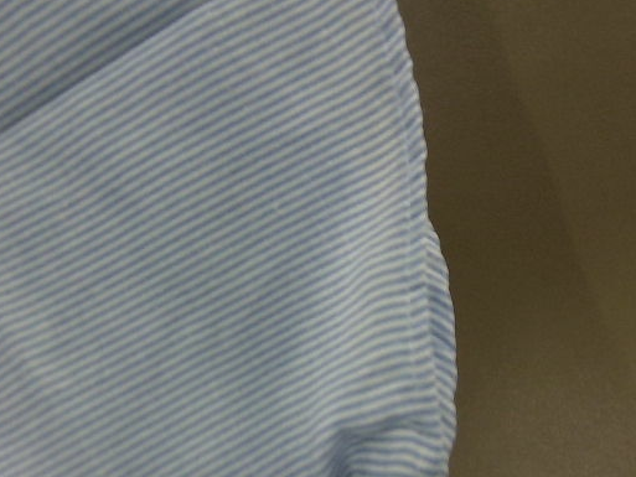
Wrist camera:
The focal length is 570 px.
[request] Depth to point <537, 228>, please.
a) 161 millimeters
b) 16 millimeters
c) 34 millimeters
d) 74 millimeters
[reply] a
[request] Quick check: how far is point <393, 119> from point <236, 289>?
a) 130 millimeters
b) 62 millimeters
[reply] b
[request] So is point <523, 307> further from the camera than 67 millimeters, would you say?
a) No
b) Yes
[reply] b
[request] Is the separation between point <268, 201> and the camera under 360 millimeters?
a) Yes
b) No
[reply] a
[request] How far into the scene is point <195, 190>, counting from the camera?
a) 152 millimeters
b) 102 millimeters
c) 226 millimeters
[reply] a
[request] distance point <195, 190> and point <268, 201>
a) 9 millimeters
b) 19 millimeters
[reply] b
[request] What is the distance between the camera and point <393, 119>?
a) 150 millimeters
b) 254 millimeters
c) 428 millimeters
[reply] a
